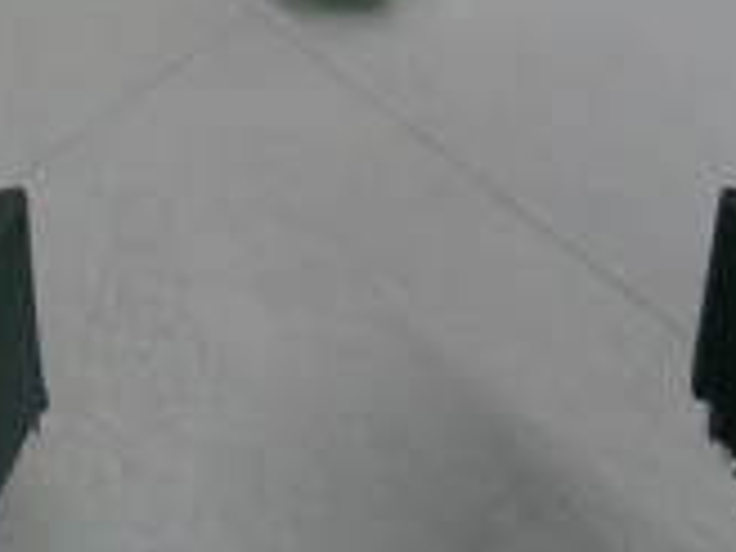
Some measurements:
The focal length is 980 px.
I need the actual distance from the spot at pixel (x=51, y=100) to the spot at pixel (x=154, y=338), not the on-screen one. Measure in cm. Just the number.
4.7
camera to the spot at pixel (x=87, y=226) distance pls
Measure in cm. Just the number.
14.6
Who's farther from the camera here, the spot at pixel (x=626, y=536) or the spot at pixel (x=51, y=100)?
spot at pixel (x=51, y=100)
